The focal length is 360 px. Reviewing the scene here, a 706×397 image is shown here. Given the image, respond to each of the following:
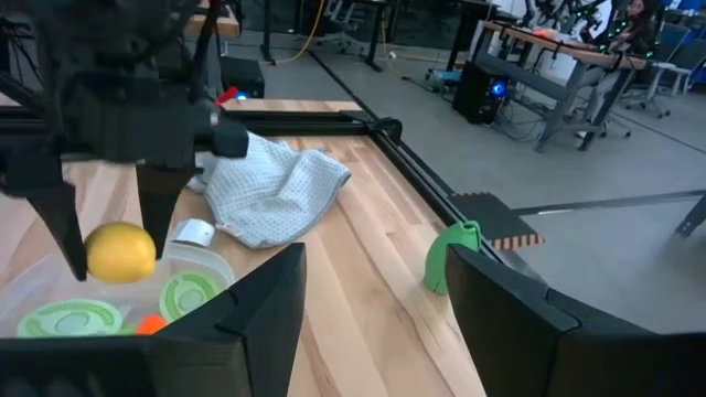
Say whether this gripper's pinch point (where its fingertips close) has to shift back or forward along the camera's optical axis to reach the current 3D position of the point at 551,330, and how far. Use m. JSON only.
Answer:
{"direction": "back", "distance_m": 0.048}

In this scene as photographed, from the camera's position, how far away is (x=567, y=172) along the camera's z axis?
3027 mm

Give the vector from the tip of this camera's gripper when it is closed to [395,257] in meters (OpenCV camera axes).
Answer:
(0.043, 0.056, 0.337)

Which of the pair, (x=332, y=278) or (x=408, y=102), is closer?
(x=332, y=278)

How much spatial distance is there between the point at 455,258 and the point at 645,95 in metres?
6.323

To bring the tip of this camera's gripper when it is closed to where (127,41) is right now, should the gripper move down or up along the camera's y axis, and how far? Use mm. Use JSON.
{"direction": "up", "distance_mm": 100}

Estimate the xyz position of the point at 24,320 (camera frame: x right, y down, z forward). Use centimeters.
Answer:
(-24.3, 9.2, 26.7)

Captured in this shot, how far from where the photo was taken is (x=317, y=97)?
11.231 feet

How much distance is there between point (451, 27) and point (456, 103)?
2.109m

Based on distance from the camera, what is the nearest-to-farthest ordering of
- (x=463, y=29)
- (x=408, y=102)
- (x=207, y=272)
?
(x=207, y=272) < (x=408, y=102) < (x=463, y=29)

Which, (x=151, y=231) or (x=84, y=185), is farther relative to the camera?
(x=84, y=185)

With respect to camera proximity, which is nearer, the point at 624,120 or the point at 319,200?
the point at 319,200

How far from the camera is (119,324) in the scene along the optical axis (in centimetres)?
27.7

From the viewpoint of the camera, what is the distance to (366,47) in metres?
5.011

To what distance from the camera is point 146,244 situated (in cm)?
24.7

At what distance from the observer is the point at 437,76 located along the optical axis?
13.987 feet

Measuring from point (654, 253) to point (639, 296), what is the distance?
550mm

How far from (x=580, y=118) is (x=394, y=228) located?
13.072 ft

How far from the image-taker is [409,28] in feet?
16.637

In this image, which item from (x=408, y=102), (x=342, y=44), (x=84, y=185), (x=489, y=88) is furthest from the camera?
(x=342, y=44)

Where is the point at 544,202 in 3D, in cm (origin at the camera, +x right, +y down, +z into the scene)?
(135.0, 3.6, 252.0)

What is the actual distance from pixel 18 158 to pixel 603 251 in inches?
102.74

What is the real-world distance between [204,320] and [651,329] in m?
2.259

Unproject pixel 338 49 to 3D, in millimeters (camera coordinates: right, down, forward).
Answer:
(-187, -2028, 4938)

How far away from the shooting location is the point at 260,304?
0.221 ft

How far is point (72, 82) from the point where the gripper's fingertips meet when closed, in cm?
19.7

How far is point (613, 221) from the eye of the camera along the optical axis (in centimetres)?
248.6
